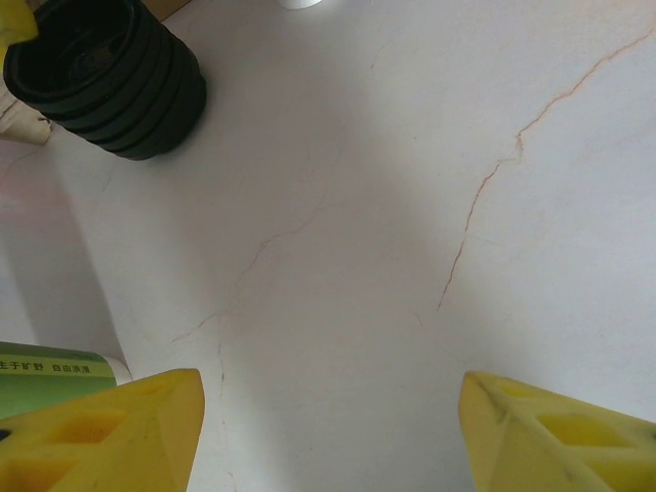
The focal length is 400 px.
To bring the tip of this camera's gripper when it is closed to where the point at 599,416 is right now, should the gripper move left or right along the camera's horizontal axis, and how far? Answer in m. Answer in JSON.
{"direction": "right", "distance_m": 0.047}

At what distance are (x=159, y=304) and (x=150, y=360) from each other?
1.34 inches

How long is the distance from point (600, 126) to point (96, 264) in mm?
315

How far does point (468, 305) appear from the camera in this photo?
0.566 feet

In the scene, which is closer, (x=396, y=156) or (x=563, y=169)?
(x=563, y=169)

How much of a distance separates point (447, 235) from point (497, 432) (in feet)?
0.389

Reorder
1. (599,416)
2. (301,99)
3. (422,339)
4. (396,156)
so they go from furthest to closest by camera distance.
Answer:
(301,99) → (396,156) → (422,339) → (599,416)

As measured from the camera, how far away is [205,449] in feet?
0.699

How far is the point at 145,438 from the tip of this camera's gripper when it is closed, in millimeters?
42

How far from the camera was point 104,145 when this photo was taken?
254 millimetres

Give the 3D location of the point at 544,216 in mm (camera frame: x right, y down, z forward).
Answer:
(92, -12, 168)

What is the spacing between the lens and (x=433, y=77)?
20.7 centimetres

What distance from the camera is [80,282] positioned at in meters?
0.296

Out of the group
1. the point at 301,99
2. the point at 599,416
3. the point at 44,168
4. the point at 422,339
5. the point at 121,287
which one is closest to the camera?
the point at 599,416

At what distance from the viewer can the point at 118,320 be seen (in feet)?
0.877

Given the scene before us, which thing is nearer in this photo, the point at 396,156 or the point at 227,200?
the point at 396,156

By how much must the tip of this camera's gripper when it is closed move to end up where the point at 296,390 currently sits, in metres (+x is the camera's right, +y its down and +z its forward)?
(-0.016, 0.037, 0.104)

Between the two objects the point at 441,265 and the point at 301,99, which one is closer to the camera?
the point at 441,265

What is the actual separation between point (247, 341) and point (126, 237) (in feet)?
0.435

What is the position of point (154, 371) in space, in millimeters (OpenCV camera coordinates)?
(-104, 76, 242)

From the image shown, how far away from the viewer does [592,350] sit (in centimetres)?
14.9

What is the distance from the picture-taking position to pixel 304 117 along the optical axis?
0.238 m

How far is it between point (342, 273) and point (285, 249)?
0.125 feet

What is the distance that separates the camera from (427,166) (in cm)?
19.6

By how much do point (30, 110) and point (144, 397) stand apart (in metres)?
0.350

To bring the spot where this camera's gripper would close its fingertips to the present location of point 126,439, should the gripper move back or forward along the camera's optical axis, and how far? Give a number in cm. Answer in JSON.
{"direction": "back", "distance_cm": 3.2}

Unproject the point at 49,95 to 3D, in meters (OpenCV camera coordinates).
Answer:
(-0.150, -0.081, 0.216)
